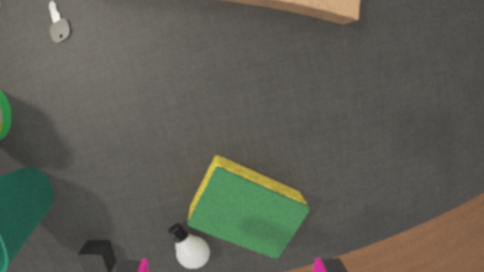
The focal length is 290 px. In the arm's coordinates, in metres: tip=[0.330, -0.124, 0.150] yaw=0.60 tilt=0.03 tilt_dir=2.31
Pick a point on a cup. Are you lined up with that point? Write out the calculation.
Cup: pixel (6, 213)
Going straight down, the gripper lands at: (226, 191)
Offset right in the image ≈ -0.167 m
Offset up in the image ≈ -0.005 m
Image right, in the arm's axes = (cos(yaw), sin(yaw)) = (cos(0.60), sin(0.60)) = (0.825, 0.565)
Image up, in the arm's axes = (-sin(yaw), cos(yaw)) = (-0.565, 0.825)
Move = offset right × image right + offset up × image up = -0.167 × (0.825, 0.565) + (-0.005) × (-0.565, 0.825) = (-0.135, -0.098) m
Target = tip + move = (0.330, -0.124) + (-0.135, -0.098) = (0.195, -0.222) m
Length of the move = √((-0.135)² + (-0.098)²) = 0.167 m
Lined up (within 0.02 m)? 0.167 ≥ 0.02, so no
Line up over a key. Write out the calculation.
Key: pixel (58, 25)
Going straight down, the gripper lands at: (226, 191)
Offset right in the image ≈ -0.148 m
Offset up in the image ≈ 0.138 m
Image right, in the arm's axes = (cos(yaw), sin(yaw)) = (cos(0.60), sin(0.60)) = (0.825, 0.565)
Image up, in the arm's axes = (-sin(yaw), cos(yaw)) = (-0.565, 0.825)
Move = offset right × image right + offset up × image up = -0.148 × (0.825, 0.565) + 0.138 × (-0.565, 0.825) = (-0.200, 0.030) m
Target = tip + move = (0.330, -0.124) + (-0.200, 0.030) = (0.130, -0.094) m
Length of the move = √((-0.200)² + 0.030²) = 0.202 m
Lined up already (within 0.02 m)? 0.202 ≥ 0.02, so no
